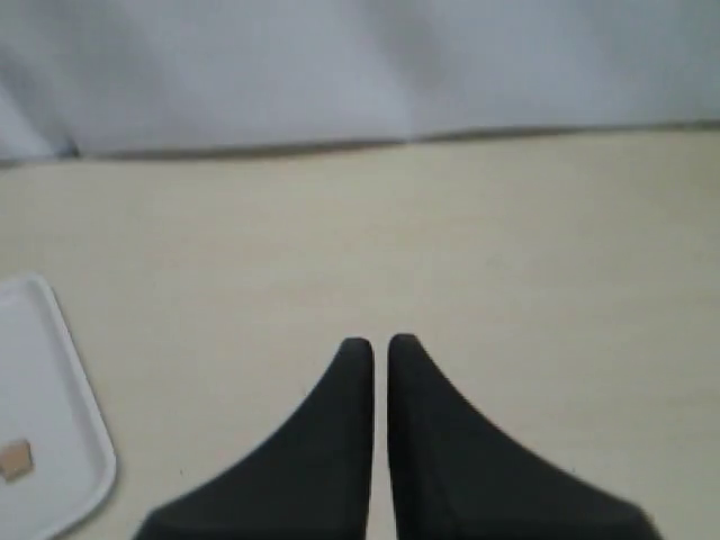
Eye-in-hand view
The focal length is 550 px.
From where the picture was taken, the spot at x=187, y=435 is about 398 mm away.
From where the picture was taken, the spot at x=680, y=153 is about 591 mm away.
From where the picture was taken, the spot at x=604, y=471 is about 362 mm away.
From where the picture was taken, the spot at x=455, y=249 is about 507 mm away.
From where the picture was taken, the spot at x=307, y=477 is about 64 mm away.
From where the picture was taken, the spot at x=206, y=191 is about 577 mm away.
